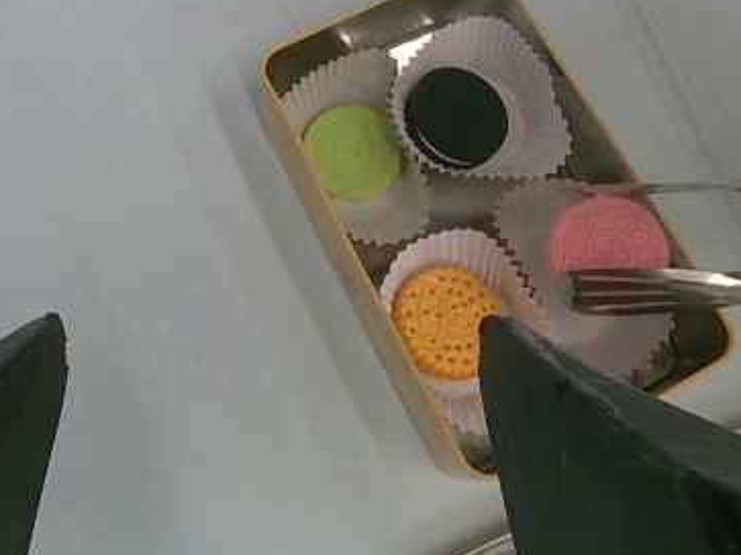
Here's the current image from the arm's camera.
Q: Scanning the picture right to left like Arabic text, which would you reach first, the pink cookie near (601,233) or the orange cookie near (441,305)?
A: The pink cookie.
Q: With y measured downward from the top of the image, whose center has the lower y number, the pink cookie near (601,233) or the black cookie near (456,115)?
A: The black cookie.
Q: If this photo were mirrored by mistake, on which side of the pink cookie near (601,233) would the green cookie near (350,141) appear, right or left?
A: Right.
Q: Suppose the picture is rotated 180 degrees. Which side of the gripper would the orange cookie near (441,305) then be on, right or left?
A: Left.
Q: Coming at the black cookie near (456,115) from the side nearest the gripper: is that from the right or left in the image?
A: Left.
